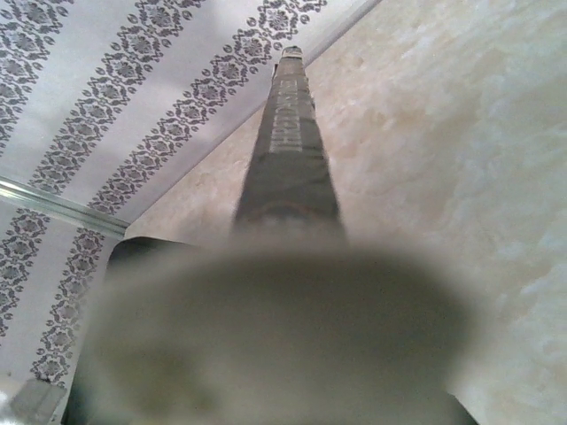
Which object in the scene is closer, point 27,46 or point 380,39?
point 380,39

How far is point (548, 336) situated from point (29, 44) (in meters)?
0.74

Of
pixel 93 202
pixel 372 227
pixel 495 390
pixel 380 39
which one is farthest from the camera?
pixel 93 202

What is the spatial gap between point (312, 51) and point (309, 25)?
0.04 m

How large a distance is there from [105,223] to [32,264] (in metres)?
0.19

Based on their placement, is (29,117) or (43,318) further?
(43,318)

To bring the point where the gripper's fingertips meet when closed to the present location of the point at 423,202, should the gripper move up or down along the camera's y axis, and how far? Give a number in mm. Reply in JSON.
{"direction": "up", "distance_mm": 48}

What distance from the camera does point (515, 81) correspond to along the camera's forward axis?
29.6cm

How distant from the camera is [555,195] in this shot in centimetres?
24.3

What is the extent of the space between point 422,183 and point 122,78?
533 millimetres

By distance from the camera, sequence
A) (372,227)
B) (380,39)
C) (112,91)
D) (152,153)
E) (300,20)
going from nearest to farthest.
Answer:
(372,227) → (380,39) → (300,20) → (112,91) → (152,153)

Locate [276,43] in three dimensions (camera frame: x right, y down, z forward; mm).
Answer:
(-11, -280, 562)

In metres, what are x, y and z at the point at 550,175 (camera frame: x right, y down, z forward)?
(0.194, -0.030, 0.251)

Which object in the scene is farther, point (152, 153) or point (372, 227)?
point (152, 153)

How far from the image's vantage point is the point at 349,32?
506 millimetres

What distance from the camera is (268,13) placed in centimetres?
52.3

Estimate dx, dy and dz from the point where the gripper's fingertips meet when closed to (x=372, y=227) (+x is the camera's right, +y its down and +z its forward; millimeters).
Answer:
(88, -24, 255)

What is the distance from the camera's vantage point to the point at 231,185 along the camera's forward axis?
1.942 feet

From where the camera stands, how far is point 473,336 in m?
0.25

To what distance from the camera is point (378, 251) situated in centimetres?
33.3

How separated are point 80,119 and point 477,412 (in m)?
0.75

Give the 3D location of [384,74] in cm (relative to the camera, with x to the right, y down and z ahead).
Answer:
(12.1, -17.1, 41.9)

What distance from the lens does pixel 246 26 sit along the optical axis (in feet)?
1.76

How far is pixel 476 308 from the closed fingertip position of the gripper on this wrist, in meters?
0.22

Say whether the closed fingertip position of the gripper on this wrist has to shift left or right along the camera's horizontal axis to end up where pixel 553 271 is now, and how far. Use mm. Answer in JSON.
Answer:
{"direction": "right", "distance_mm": 178}

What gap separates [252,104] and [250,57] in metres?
0.09

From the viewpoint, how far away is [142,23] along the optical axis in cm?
52.5
